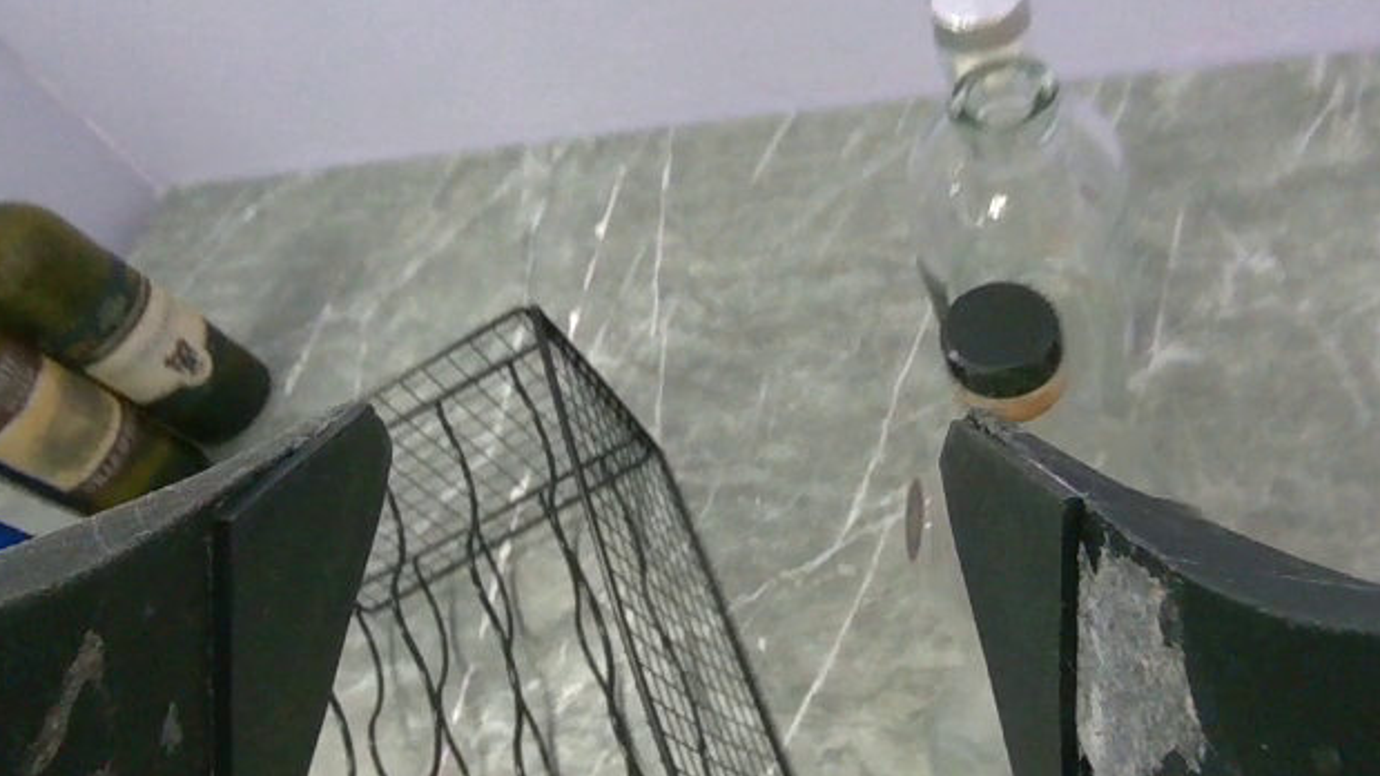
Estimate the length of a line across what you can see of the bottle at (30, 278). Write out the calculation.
Real span ≈ 7.3 cm
Edges: (1, 331), (63, 220)
Span in the image = √((63 − 1)² + (331 − 220)²) = 127 px
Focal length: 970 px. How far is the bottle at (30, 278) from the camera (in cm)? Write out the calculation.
Distance from the camera = focal length × real span ÷ span in the image = 970 × 7.3 ÷ 127 = 55.8 cm
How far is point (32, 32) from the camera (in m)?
0.788
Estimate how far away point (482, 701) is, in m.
0.505
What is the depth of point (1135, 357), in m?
0.481
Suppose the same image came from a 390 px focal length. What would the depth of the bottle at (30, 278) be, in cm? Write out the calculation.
Distance from the camera = focal length × real span ÷ span in the image = 390 × 7.3 ÷ 127 = 22.4 cm
